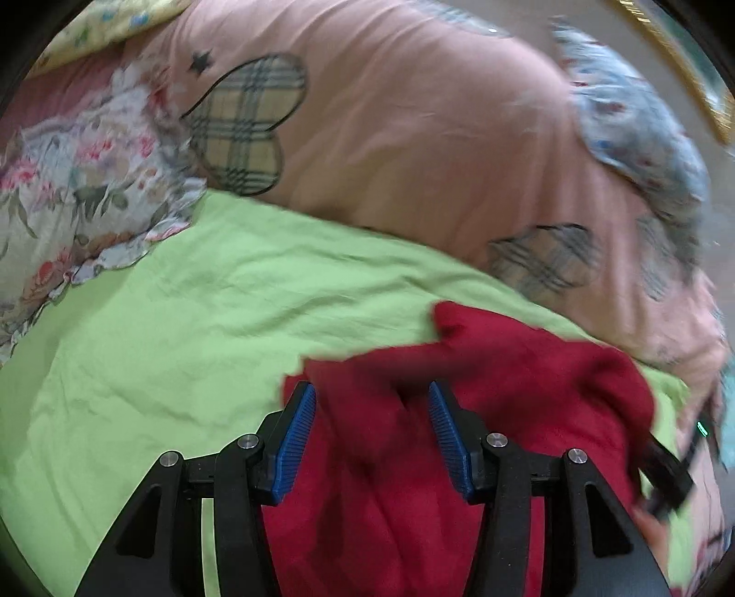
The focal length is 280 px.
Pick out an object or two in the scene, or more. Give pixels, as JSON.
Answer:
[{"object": "jacket", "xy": [528, 381]}, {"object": "floral cloth", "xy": [82, 183]}]

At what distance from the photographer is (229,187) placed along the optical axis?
0.329 m

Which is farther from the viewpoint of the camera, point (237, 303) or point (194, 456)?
point (237, 303)

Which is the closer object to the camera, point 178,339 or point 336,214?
point 178,339

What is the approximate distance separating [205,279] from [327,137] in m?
0.204

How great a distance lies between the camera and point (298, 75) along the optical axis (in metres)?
0.227

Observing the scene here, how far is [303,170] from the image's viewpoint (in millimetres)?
304

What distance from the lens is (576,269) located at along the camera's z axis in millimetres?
326

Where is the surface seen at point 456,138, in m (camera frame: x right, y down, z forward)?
(0.091, -0.183, 0.252)

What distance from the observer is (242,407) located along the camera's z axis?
205 mm

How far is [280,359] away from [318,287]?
87 millimetres

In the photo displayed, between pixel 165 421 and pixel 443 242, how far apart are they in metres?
0.355

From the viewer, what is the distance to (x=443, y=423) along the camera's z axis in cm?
9.3

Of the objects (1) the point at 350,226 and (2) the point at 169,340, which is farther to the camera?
(1) the point at 350,226

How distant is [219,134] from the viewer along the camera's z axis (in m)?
0.277

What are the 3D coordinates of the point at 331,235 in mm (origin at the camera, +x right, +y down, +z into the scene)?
(-46, -89, 327)

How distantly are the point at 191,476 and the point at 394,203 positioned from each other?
320 millimetres

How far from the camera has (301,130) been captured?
10.66 inches
